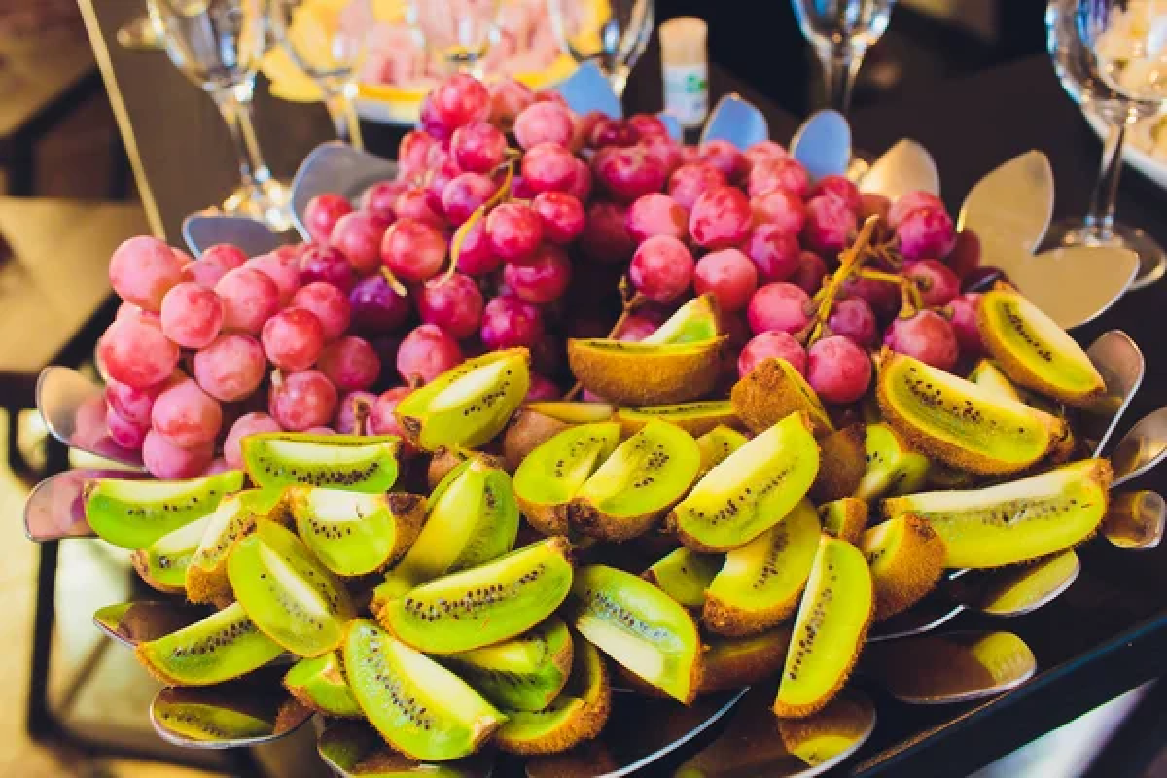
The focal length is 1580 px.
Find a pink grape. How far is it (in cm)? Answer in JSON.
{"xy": [137, 353], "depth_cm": 51.5}
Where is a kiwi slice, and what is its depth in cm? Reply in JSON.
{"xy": [1014, 516], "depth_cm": 45.7}
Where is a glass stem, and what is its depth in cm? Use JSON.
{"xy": [1107, 185], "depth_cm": 67.5}
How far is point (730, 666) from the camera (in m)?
0.43
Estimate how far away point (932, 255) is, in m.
0.56
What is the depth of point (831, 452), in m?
0.47
